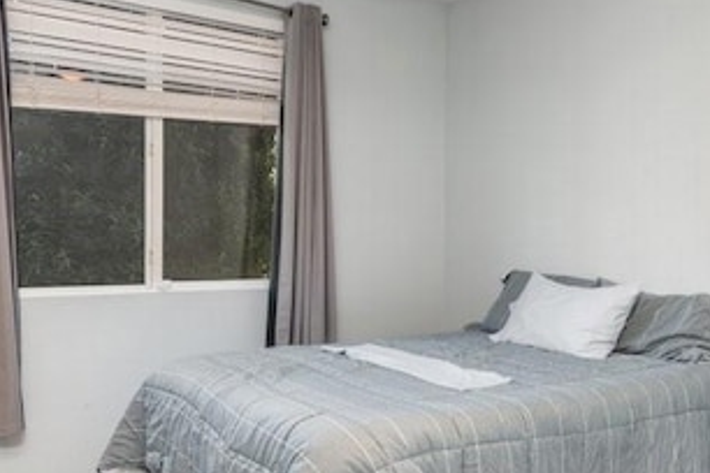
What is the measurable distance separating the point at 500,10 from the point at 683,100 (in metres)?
1.36

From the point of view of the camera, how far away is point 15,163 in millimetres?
3256

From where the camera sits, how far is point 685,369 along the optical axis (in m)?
2.70

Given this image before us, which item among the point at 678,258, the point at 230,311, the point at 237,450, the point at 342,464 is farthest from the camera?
the point at 230,311

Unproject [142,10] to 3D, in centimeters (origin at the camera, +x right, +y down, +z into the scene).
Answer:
(-95, -102, 350)

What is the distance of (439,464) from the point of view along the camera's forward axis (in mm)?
1981

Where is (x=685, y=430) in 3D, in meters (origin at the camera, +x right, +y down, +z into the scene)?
(1.21, 0.71, 2.56)

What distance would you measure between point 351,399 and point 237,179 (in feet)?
6.05

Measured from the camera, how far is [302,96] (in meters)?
3.80

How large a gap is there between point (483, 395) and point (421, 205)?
7.25 ft

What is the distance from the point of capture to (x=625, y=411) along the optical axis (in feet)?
7.89

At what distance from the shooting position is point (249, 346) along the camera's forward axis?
376 centimetres

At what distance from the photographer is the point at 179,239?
3651 millimetres

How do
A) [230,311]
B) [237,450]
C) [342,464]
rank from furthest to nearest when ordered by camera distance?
[230,311] > [237,450] > [342,464]

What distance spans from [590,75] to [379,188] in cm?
130

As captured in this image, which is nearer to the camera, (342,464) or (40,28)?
(342,464)

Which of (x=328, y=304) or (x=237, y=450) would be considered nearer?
(x=237, y=450)

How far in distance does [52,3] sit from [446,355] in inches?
88.4

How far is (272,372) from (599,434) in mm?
1150

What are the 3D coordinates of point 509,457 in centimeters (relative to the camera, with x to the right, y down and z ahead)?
(46, 65, 211)

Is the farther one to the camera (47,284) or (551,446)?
(47,284)

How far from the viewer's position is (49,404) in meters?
3.28

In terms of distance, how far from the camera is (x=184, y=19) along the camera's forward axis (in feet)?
11.8
